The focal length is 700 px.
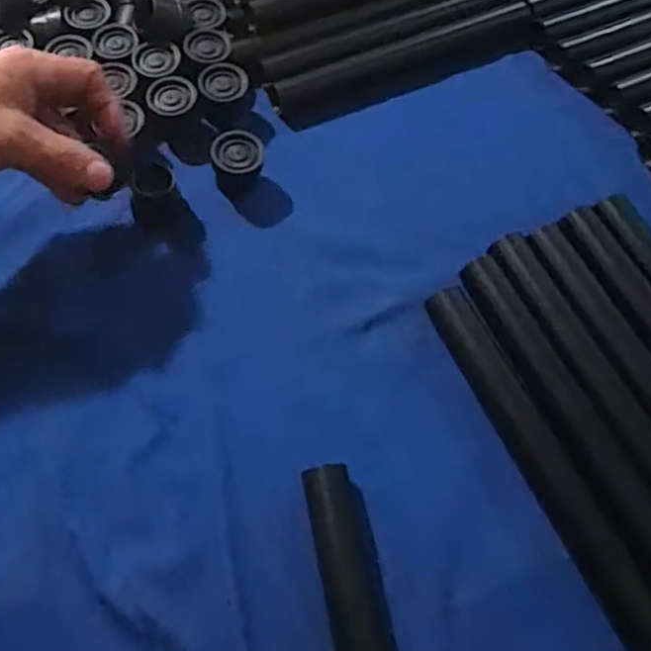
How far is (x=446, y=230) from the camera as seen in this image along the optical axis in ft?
1.605

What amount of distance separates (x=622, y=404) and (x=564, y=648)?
13.1 cm

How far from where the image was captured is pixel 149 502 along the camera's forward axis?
15.52 inches

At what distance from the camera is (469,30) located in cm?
55.4

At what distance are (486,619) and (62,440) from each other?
0.240m

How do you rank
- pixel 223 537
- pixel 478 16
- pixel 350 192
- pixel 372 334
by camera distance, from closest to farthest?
pixel 223 537
pixel 372 334
pixel 350 192
pixel 478 16

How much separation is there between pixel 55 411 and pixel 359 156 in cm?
27.3

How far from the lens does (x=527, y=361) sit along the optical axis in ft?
1.455

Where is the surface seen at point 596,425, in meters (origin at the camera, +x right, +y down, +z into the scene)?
(0.146, 0.050, 0.433)

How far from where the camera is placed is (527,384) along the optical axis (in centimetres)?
44.0

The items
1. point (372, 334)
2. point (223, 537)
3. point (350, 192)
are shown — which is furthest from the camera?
point (350, 192)

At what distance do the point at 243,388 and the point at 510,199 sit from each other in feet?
0.762

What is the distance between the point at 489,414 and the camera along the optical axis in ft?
1.419

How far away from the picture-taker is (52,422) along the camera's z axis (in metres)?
0.401

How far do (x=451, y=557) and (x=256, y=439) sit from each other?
0.117 metres

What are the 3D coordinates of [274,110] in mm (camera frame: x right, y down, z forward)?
(-38, -162, 507)

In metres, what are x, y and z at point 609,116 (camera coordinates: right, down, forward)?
(0.210, -0.161, 0.545)

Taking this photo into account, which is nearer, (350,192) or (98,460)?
(98,460)

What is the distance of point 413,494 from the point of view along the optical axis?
1.366ft

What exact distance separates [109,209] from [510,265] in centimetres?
26.3

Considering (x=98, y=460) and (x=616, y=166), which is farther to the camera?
(x=616, y=166)

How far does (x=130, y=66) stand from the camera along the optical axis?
1.558 feet
